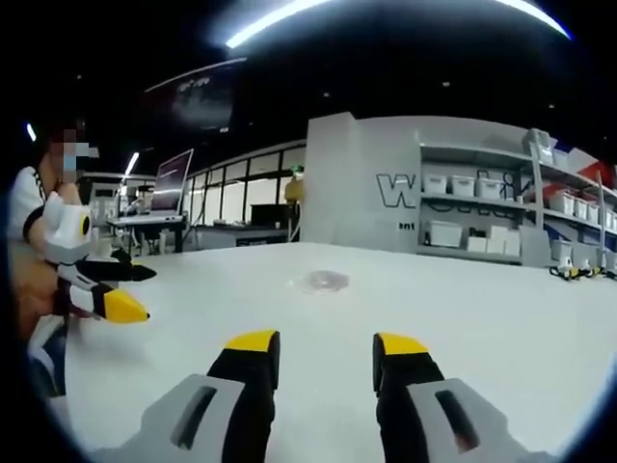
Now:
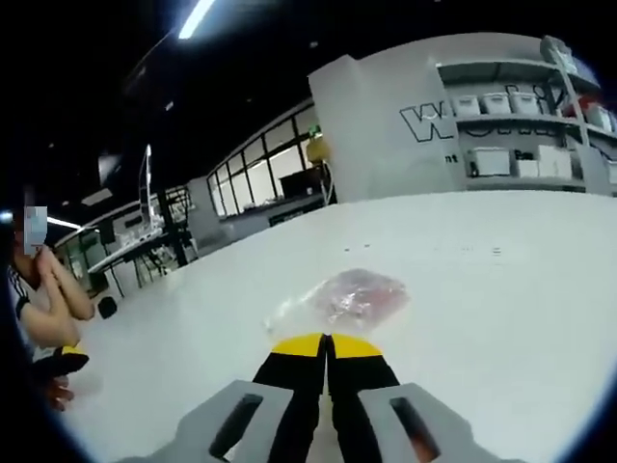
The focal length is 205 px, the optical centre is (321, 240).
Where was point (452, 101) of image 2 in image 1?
[423, 178]
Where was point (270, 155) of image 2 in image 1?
[249, 179]
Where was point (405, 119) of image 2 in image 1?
[379, 183]
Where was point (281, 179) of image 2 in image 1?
[252, 206]
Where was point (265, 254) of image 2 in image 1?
[258, 260]
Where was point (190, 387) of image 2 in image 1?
[243, 302]
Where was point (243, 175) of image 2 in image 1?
[219, 189]
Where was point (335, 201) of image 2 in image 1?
[298, 240]
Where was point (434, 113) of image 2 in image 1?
[406, 183]
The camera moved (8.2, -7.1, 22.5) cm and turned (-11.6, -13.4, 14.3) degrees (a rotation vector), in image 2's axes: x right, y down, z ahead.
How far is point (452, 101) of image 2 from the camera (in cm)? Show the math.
Match in image 1: (423, 178)
Lens distortion: too large to triangulate
Depth ~ 128.0 cm
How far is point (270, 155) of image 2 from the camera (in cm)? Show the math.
Match in image 1: (249, 179)
Lens distortion: too large to triangulate
Depth ~ 417.1 cm
